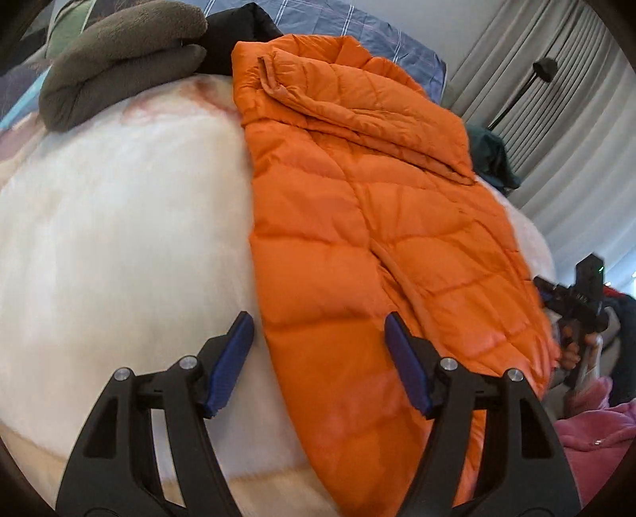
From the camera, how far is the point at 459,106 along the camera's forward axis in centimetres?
125.9

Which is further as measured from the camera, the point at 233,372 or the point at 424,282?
the point at 424,282

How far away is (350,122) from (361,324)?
0.20 metres

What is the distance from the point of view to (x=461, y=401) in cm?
5.4

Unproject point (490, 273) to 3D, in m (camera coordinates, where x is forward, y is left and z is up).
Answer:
(0.197, -0.169, -0.020)

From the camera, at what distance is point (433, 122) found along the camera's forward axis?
28.0cm

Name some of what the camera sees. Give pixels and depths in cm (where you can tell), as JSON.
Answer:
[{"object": "black garment", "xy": [235, 35]}, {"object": "fluffy white-and-pink plush blanket", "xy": [119, 238], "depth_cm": 10.5}, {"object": "folded grey-brown fleece garment", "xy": [115, 59]}, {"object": "orange jacket", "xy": [357, 222], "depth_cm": 16.2}, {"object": "dark green garment", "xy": [493, 158], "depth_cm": 50.3}]

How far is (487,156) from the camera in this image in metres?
0.48

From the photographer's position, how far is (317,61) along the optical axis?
223 mm

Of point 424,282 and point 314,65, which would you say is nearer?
point 424,282

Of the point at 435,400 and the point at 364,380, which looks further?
the point at 364,380

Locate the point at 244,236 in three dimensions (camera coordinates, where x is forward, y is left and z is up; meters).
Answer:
(0.142, 0.045, 0.010)

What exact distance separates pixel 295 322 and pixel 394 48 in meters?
1.38

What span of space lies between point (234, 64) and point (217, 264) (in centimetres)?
25.8

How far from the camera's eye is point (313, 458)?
0.259ft

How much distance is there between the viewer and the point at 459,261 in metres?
0.19

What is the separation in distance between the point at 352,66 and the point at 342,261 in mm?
335

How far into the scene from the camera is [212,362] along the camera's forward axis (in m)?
0.07
